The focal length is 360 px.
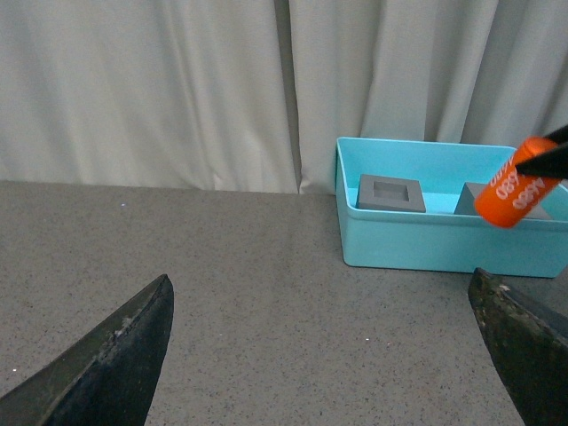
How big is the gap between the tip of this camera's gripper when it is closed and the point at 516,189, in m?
0.318

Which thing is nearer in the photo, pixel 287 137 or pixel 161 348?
pixel 161 348

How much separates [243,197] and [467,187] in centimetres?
37.7

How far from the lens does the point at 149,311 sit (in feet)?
0.269

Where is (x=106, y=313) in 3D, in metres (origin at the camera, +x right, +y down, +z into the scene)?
(-0.213, 0.115, 0.425)

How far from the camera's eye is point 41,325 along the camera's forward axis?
0.408 metres

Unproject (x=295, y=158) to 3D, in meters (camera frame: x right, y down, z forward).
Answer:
(0.023, -0.109, 0.644)

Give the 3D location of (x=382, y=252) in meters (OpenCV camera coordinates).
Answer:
(0.135, 0.046, 0.485)

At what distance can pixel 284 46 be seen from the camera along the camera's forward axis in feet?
1.804

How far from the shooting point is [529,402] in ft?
0.261

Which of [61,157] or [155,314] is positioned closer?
[155,314]

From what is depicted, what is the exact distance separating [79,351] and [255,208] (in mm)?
566

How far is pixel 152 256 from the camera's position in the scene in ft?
1.694

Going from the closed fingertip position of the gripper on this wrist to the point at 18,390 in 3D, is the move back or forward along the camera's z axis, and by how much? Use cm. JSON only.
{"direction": "back", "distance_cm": 4.1}

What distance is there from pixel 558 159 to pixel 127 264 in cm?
51.0

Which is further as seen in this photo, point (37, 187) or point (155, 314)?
point (37, 187)

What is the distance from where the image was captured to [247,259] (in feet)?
1.693

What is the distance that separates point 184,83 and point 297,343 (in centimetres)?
44.2

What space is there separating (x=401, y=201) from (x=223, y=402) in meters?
0.336

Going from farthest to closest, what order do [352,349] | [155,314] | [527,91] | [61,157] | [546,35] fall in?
[61,157]
[527,91]
[546,35]
[352,349]
[155,314]

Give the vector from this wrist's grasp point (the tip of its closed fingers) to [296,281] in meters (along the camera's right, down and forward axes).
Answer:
(0.008, 0.067, 0.378)

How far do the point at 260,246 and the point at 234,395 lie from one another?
237 millimetres

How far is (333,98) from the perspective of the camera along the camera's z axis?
56.8cm

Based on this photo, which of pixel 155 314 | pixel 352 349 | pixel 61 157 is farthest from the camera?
pixel 61 157

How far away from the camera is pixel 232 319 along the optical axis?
0.424 meters

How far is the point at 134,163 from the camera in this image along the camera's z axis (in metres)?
0.658

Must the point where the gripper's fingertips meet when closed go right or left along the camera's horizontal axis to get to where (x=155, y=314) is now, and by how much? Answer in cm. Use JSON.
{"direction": "left", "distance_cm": 4.1}
